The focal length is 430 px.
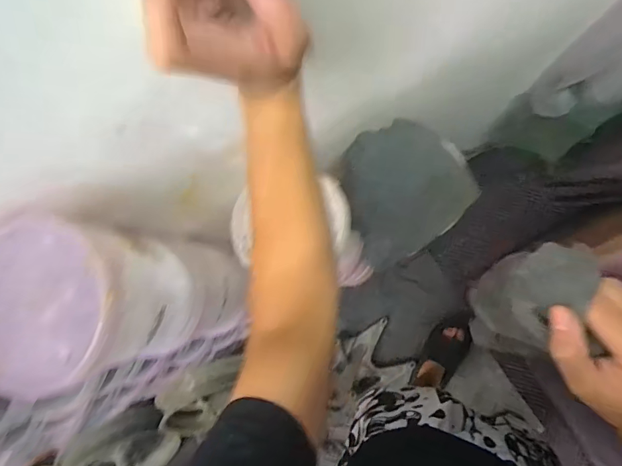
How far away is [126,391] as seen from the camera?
33.86 inches

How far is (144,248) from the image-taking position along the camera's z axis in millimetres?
455

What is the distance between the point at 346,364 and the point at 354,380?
0.194 ft

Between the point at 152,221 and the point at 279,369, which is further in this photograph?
the point at 152,221

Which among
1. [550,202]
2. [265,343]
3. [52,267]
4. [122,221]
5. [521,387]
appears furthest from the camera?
[521,387]

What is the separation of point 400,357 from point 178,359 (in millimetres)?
797

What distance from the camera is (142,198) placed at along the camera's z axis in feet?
1.64

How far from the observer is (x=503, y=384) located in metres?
1.31

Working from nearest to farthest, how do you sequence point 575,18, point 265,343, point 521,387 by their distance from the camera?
point 265,343
point 575,18
point 521,387

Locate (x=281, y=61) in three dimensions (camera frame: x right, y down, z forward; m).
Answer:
(-0.019, -0.109, 0.272)

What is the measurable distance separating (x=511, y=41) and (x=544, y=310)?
2.001ft

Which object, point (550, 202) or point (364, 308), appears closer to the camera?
point (550, 202)

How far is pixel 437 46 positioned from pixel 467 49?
0.07 metres

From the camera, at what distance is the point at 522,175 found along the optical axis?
1135mm

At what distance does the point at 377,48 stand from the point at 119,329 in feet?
1.67

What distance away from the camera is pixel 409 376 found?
1356 millimetres

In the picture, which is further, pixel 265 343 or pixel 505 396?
pixel 505 396

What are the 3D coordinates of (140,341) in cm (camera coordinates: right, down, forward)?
(-17.1, 10.9, 43.8)

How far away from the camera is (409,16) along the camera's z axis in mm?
631

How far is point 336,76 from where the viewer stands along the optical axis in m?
0.61

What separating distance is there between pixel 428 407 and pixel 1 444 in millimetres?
619

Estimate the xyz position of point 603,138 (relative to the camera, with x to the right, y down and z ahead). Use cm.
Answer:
(72.3, -23.5, 101.7)

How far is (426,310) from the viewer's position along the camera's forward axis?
135.5cm
